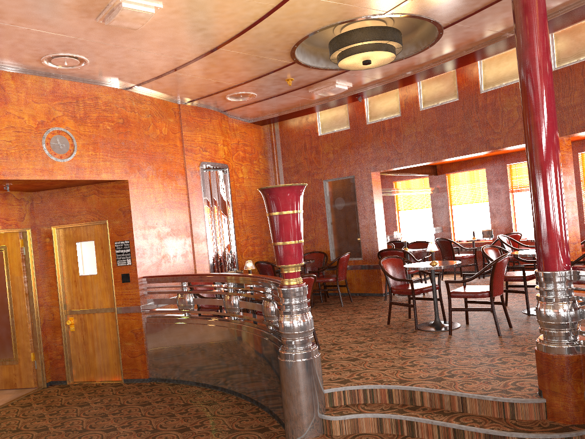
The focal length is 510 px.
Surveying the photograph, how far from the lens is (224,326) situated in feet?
17.7

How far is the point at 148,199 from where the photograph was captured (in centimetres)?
639

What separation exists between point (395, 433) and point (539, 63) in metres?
2.73

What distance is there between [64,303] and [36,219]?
1.11 meters

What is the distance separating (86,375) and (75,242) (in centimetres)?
169

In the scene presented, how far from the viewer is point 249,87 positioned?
22.3 ft

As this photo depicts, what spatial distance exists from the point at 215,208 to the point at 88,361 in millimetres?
2811

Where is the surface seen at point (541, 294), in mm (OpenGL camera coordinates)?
(1676, -459, -3413)

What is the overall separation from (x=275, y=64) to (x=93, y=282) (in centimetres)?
348

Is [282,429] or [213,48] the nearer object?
[282,429]

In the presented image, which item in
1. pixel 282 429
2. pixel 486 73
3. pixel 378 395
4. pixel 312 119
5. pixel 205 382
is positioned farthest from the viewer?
pixel 312 119

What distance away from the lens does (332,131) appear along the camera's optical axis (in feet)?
28.9

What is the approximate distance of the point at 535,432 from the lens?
320cm

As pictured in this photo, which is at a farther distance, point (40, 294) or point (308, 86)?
point (308, 86)

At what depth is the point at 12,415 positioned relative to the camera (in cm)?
536

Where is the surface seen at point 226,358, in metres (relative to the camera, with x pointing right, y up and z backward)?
(-0.70, -1.40, -5.38)

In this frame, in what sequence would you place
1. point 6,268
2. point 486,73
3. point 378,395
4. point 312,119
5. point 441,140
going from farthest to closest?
point 312,119, point 441,140, point 486,73, point 6,268, point 378,395

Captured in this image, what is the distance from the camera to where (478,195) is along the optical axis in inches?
393

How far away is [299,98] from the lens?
7.61 metres

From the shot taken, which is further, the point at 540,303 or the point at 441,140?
the point at 441,140

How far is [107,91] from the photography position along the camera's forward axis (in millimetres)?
5977

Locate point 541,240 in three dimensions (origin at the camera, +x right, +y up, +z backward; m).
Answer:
(1.65, -0.10, -3.36)

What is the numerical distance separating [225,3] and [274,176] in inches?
210
